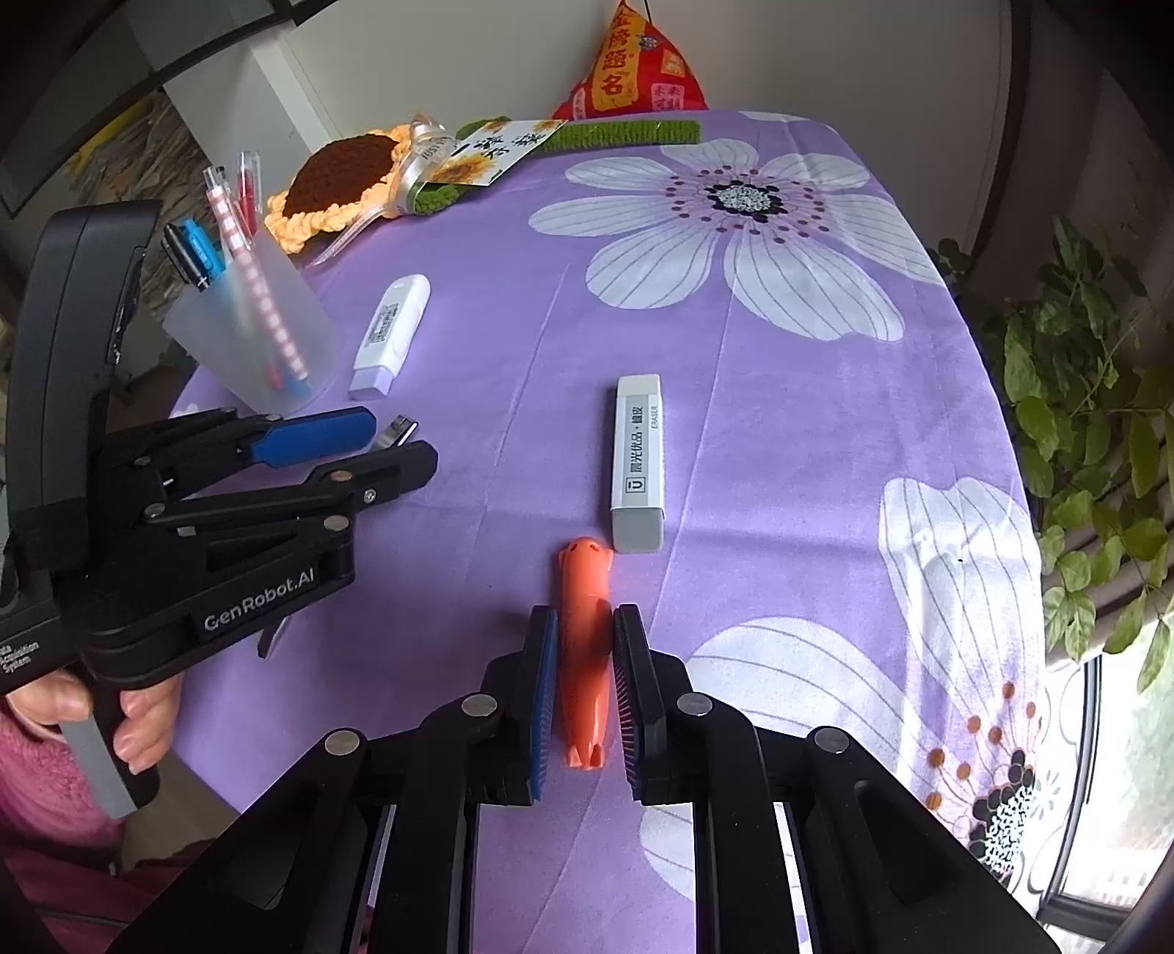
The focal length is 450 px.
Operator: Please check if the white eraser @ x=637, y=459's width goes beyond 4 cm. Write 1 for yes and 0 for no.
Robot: 0
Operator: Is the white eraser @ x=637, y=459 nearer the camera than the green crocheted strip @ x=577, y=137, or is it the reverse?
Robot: The white eraser.
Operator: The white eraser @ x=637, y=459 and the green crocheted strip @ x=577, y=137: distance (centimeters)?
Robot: Roughly 31.0 cm.
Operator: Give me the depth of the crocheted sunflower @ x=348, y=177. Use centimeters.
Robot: Roughly 27.5 cm.
